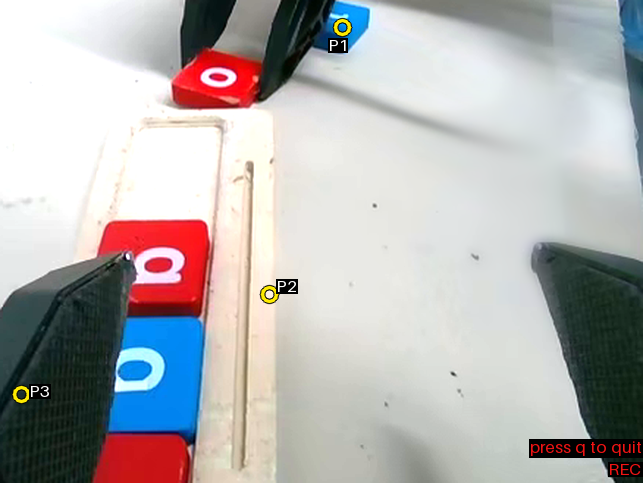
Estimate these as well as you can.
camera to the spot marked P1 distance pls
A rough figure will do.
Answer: 26 centimeters
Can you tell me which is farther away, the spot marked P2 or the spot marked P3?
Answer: the spot marked P2
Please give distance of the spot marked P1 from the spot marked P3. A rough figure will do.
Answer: 23 centimeters
